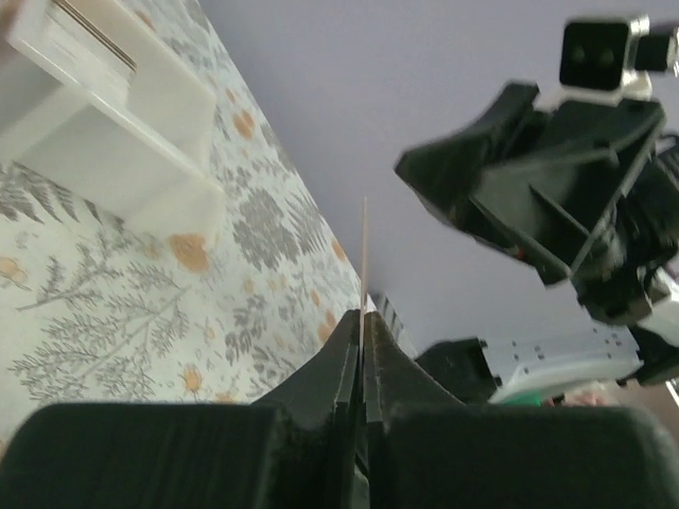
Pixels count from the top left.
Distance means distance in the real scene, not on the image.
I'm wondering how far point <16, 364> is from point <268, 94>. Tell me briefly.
62.7 cm
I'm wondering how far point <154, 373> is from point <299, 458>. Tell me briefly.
29.4 cm
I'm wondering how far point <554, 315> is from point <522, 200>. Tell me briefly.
68.2 cm
